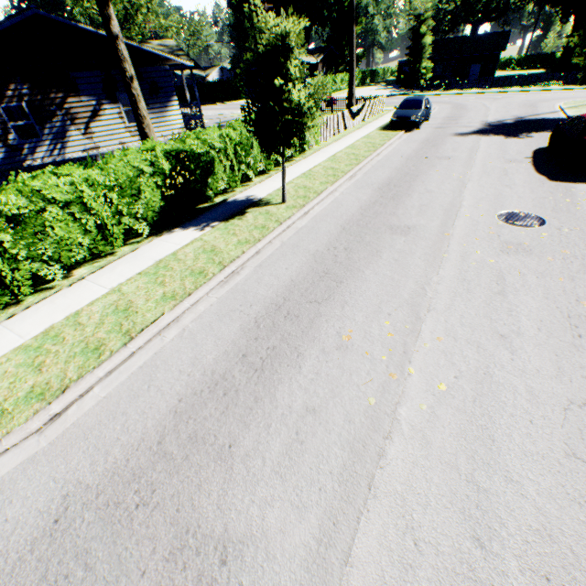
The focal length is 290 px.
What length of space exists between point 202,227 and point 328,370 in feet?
21.5

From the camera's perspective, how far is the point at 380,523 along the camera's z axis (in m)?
3.05

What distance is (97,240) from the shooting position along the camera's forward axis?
8.02 metres

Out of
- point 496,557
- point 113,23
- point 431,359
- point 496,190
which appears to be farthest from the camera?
point 113,23

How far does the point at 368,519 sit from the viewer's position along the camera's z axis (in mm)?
3080

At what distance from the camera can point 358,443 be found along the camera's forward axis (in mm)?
3703

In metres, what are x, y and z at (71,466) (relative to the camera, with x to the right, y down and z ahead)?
(-2.84, 2.23, 3.77)

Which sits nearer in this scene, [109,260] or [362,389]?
[362,389]

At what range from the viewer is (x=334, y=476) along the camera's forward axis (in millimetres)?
3428

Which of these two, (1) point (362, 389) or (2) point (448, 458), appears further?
(1) point (362, 389)

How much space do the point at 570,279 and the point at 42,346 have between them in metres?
10.4

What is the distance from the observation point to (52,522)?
3273 millimetres

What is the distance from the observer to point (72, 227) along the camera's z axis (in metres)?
7.21

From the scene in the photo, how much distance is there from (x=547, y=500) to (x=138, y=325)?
6433 millimetres

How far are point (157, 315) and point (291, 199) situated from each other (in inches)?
260

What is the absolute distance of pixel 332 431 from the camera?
385cm

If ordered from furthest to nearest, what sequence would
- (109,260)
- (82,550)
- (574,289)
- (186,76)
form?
(186,76)
(109,260)
(574,289)
(82,550)

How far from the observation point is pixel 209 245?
26.7 feet

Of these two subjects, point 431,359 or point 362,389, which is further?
point 431,359

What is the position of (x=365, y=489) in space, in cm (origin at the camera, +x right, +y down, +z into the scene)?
(82, 221, 330)

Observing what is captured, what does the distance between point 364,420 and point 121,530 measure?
3.05m

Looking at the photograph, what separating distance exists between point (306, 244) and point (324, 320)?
10.1 feet

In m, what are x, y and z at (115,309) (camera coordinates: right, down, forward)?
(-3.73, 0.34, 6.16)
